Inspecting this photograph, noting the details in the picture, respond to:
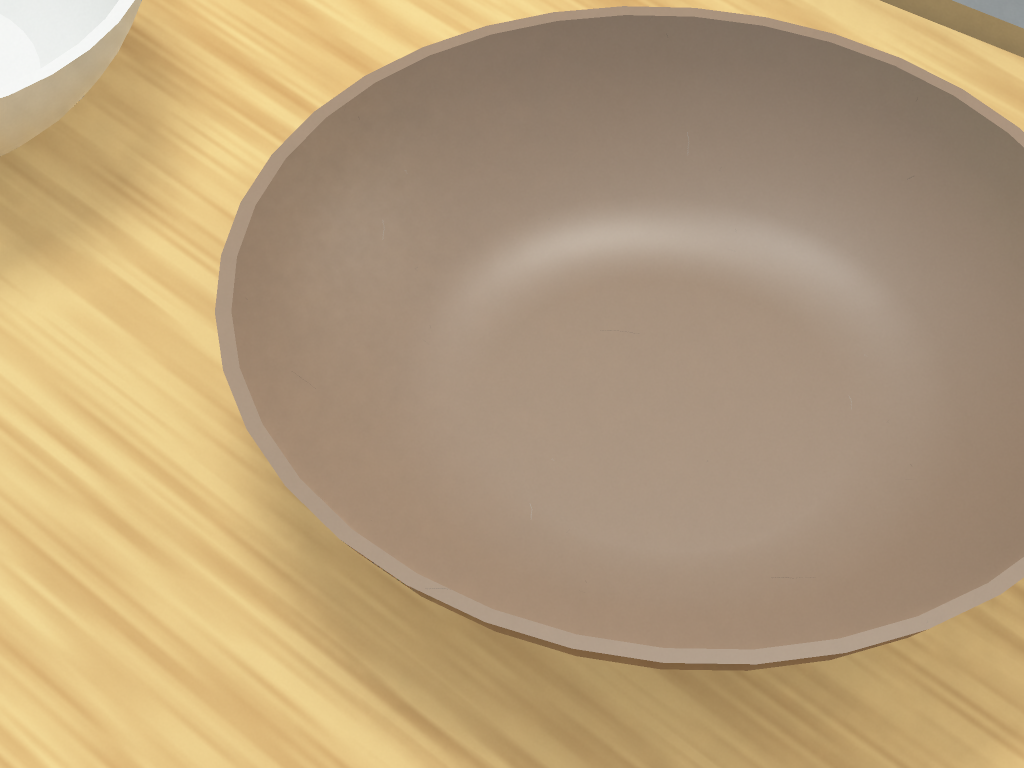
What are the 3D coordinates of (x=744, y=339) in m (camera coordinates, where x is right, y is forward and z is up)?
(0.046, 0.489, 0.009)

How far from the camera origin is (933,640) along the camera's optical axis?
0.44m

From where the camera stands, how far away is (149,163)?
52.6 centimetres

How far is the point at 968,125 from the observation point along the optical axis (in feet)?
1.62

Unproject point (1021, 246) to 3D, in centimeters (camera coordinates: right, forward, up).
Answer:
(10.0, 48.2, 2.7)

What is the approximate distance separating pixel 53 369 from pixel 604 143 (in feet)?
0.40

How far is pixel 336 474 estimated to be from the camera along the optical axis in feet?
1.45

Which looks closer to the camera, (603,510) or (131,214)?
(603,510)

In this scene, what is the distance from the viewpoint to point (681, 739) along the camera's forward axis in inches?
16.79

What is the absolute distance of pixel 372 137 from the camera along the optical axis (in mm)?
492

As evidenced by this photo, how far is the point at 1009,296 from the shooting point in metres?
0.48

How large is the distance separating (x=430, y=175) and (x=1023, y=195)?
119 millimetres

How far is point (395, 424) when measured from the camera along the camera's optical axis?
46.6 centimetres

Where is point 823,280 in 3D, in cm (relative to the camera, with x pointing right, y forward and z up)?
(6.4, 50.0, 2.1)

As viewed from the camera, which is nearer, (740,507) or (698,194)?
(740,507)

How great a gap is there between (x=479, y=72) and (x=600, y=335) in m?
0.06

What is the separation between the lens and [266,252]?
18.29 inches

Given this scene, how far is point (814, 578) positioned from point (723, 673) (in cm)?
2.5

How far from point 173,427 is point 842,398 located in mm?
130

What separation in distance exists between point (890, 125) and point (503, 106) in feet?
0.26

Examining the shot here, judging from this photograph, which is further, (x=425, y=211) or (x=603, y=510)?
(x=425, y=211)
